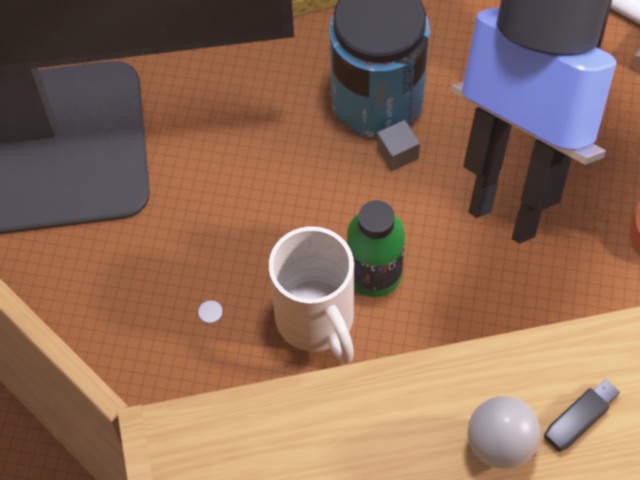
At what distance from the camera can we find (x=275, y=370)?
4.092ft

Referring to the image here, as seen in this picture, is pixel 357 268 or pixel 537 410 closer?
pixel 537 410

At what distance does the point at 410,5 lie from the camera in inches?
49.24

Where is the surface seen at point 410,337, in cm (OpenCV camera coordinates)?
(7.9, 8.5, 125.9)

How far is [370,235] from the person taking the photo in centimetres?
119.2

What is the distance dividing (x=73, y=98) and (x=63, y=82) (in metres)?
0.02

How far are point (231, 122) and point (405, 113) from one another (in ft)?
0.55

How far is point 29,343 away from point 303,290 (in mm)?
392

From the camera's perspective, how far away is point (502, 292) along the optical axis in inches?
50.25

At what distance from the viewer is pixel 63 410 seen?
1038mm

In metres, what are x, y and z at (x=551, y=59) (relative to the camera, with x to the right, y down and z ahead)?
(0.149, -0.116, 0.928)

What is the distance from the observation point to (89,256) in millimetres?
1301

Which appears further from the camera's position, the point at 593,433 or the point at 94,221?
the point at 94,221

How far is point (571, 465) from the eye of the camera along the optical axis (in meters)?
0.87

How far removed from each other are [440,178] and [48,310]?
0.37 metres

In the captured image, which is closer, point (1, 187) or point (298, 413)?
point (298, 413)

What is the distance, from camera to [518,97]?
957mm
